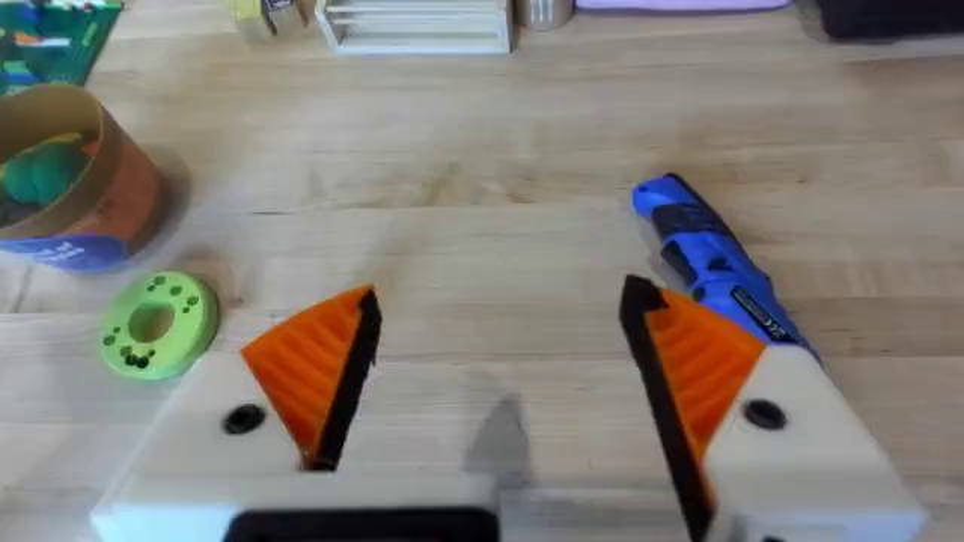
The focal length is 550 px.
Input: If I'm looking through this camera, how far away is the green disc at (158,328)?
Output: 45.8 centimeters.
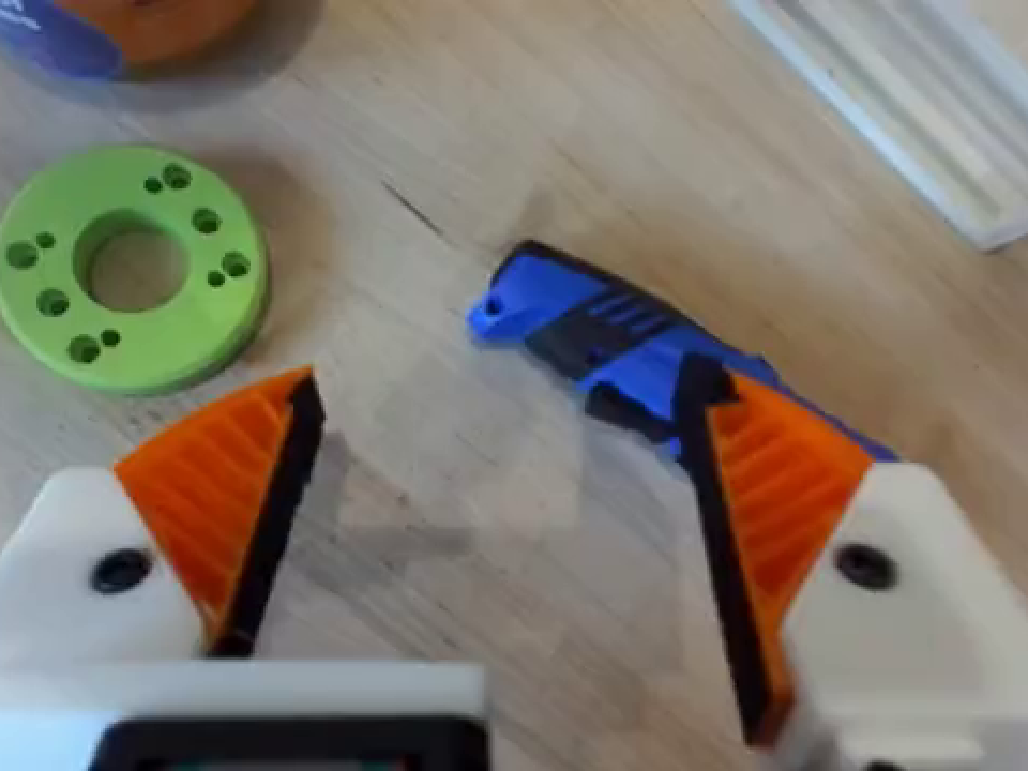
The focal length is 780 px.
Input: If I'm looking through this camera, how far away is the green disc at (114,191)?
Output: 28.2 centimeters.
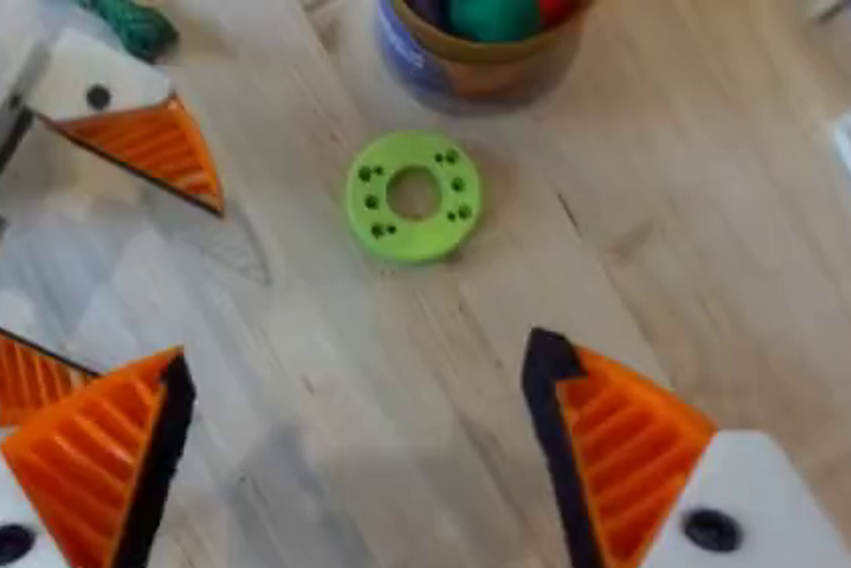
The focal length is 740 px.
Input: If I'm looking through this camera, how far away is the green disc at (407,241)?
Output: 49.0 centimeters.
